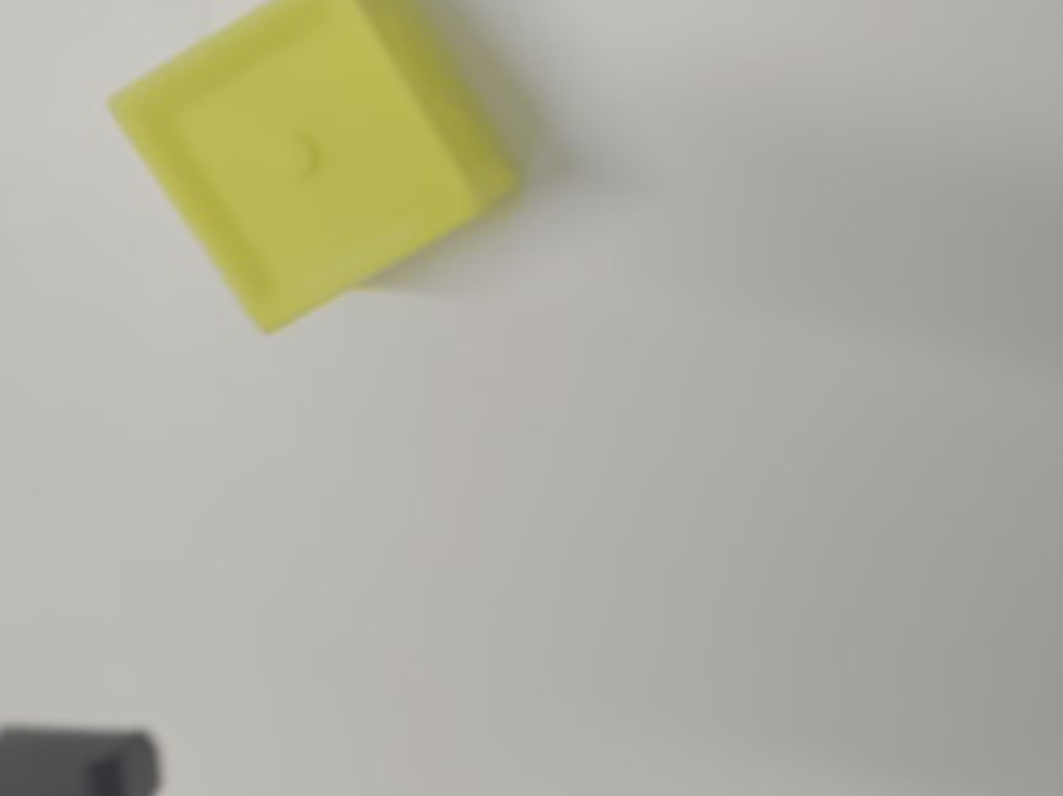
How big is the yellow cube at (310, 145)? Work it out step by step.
True size ~ 6.7 cm
Edge pixels: (187, 217), (451, 64)
Apparent size = sqrt((451 - 187)**2 + (217 - 64)**2) = 305 px
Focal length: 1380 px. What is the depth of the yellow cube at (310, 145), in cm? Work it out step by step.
Depth = focal length * true size / apparent size = 1380 * 6.7 / 305 = 30.3 cm
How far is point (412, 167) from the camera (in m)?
0.279
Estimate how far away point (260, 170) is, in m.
0.281
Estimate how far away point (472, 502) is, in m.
0.353
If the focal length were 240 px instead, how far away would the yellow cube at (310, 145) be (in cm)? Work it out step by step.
Depth = focal length * true size / apparent size = 240 * 6.7 / 305 = 5.3 cm
